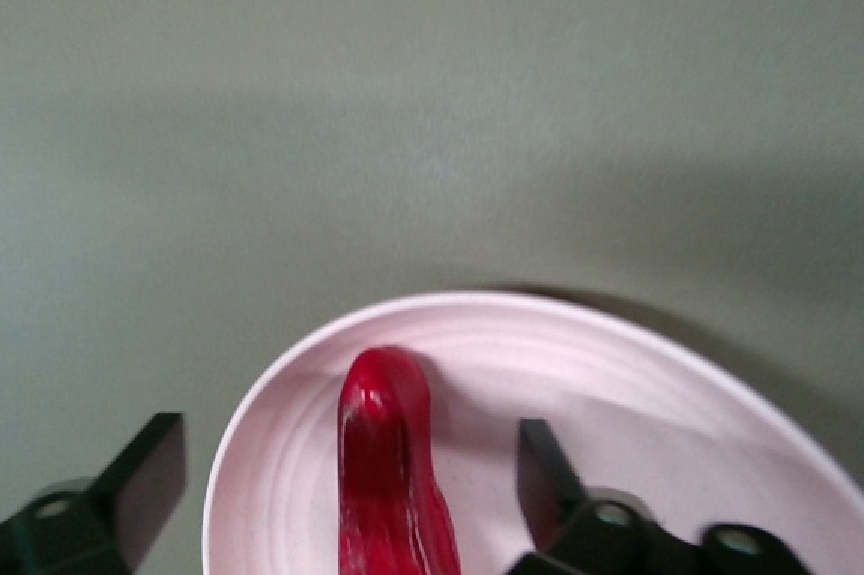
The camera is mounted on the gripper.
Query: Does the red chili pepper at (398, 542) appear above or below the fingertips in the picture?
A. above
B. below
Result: B.
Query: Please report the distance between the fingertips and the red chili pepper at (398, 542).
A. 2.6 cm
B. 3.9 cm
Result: A.
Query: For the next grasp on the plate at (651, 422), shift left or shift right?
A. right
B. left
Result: A.
